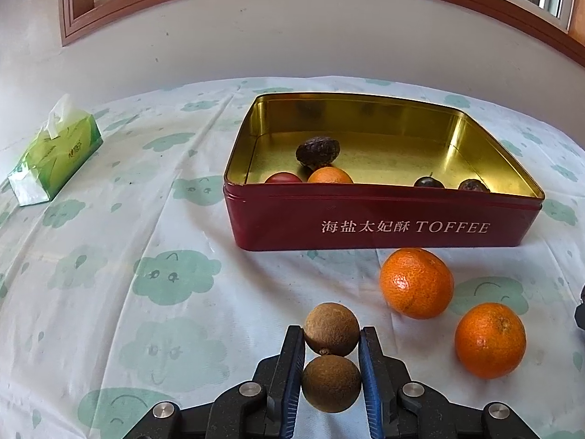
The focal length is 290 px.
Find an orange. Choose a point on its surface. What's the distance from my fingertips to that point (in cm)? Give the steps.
Where the fingertips would meet: at (329, 334), depth ≈ 13.1 cm
Orange: at (415, 282), depth ≈ 14.0 cm
Forward = object depth - fingertip depth = 14.0 - 13.1 = 0.9 cm
Right of the fingertips ≈ 4.3 cm
Down from the fingertips ≈ -2.4 cm
Distance = sqrt(forward^2 + right^2 + down^2) = sqrt(0.9^2 + 4.3^2 + (-2.4)^2) = 5.0 cm
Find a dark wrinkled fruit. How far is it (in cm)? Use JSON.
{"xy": [319, 151], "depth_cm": 23.0}
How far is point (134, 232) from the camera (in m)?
0.189
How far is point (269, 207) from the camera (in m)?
0.161
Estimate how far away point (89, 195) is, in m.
0.219
